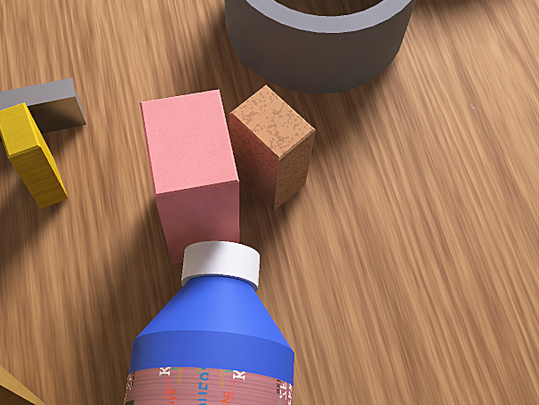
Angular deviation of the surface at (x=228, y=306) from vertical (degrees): 53°
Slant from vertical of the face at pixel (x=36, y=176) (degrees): 0°
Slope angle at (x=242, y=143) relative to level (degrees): 90°
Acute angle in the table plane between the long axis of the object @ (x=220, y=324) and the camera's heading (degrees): 2°
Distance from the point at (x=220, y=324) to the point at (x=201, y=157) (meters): 0.059 meters
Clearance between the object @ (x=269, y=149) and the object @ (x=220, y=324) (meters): 0.033 meters
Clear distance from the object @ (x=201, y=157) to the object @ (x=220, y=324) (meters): 0.007 meters
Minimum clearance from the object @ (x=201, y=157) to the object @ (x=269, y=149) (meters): 0.004 meters
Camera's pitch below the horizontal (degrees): 66°
